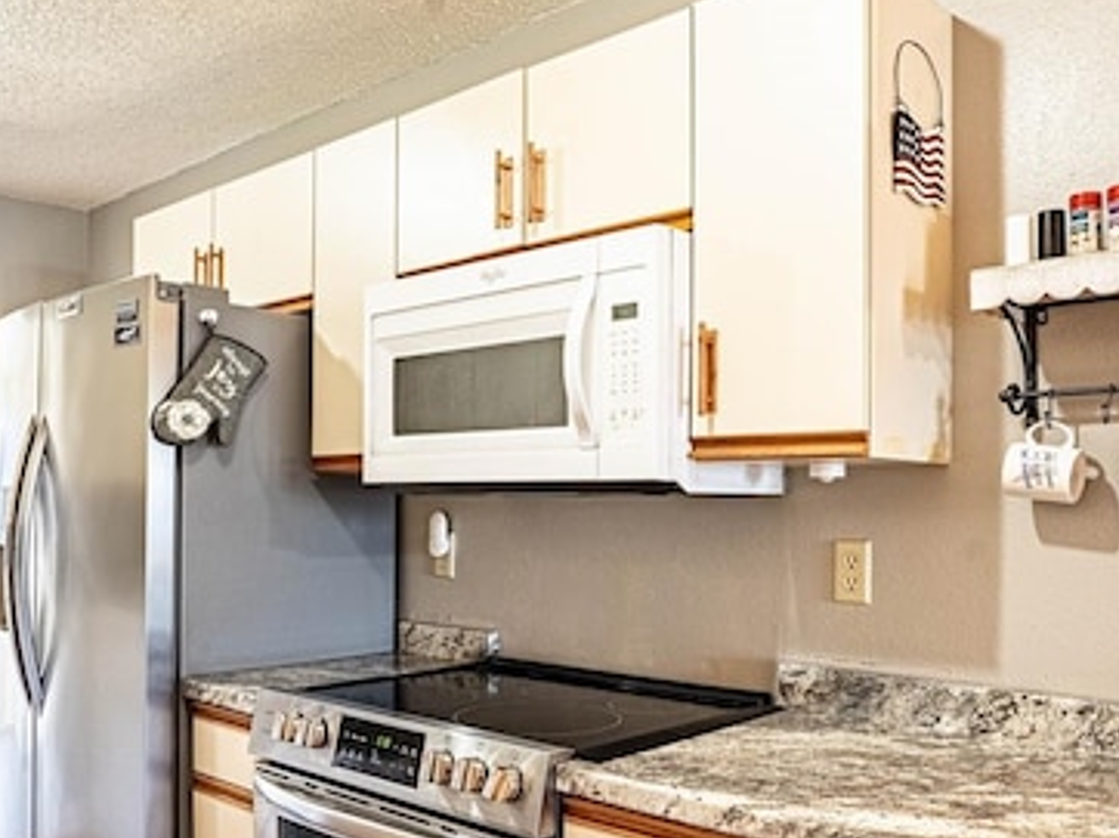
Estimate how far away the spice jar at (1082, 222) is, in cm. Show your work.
Edges: (1084, 190), (1084, 254)
Physical size ≈ 9.2 cm
Size in pixels = 254 - 190 = 64 px
Focal length ≈ 1120 px
Distance from the camera = focal length × physical size / size in pixels = 1120 × 9.2 / 64 = 161.0 cm
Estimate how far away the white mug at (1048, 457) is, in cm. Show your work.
Edges: (1000, 467), (1096, 467)
Physical size ≈ 14.6 cm
Size in pixels = 1096 - 1000 = 96 px
Distance from the camera = focal length × physical size / size in pixels = 1120 × 14.6 / 96 = 170.3 cm
